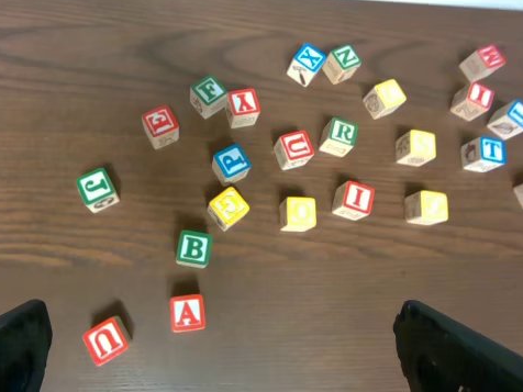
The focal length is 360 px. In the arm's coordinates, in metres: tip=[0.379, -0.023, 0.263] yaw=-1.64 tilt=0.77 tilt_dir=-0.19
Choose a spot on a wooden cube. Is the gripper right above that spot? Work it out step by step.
Wooden cube: at (93, 183)
Where the gripper would land: (185, 311)
Error right in the image ≈ -0.093 m
Error up in the image ≈ 0.117 m
Image right, in the arm's axes = (cos(yaw), sin(yaw)) = (cos(-1.64), sin(-1.64)) = (-0.069, -0.998)
Image up, in the arm's axes = (-sin(yaw), cos(yaw)) = (0.998, -0.069)
Move = error right × image right + error up × image up = -0.093 × (-0.069, -0.998) + 0.117 × (0.998, -0.069) = (0.123, 0.085) m
New position = tip + move = (0.379, -0.023) + (0.123, 0.085) = (0.502, 0.062) m
Distance to move = √(0.123² + 0.085²) = 0.150 m
Lined up (within 0.02 m)? 0.150 ≥ 0.02, so no
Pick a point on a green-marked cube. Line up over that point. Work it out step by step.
Green-marked cube: at (193, 242)
Where the gripper would land: (185, 311)
Error right in the image ≈ 0.006 m
Error up in the image ≈ 0.064 m
Image right, in the arm's axes = (cos(yaw), sin(yaw)) = (cos(-1.64), sin(-1.64)) = (-0.069, -0.998)
Image up, in the arm's axes = (-sin(yaw), cos(yaw)) = (0.998, -0.069)
Move = error right × image right + error up × image up = 0.006 × (-0.069, -0.998) + 0.064 × (0.998, -0.069) = (0.063, -0.010) m
New position = tip + move = (0.379, -0.023) + (0.063, -0.010) = (0.442, -0.033) m
Distance to move = √(0.063² + (-0.010)²) = 0.064 m
Lined up before moving (within 0.02 m)? 0.064 ≥ 0.02, so no
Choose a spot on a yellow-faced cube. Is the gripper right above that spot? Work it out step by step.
Yellow-faced cube: at (299, 220)
Where the gripper would land: (185, 311)
Error right in the image ≈ 0.111 m
Error up in the image ≈ 0.089 m
Image right, in the arm's axes = (cos(yaw), sin(yaw)) = (cos(-1.64), sin(-1.64)) = (-0.069, -0.998)
Image up, in the arm's axes = (-sin(yaw), cos(yaw)) = (0.998, -0.069)
Move = error right × image right + error up × image up = 0.111 × (-0.069, -0.998) + 0.089 × (0.998, -0.069) = (0.081, -0.117) m
New position = tip + move = (0.379, -0.023) + (0.081, -0.117) = (0.460, -0.140) m
Distance to move = √(0.081² + (-0.117)²) = 0.142 m
Lined up (within 0.02 m)? 0.142 ≥ 0.02, so no
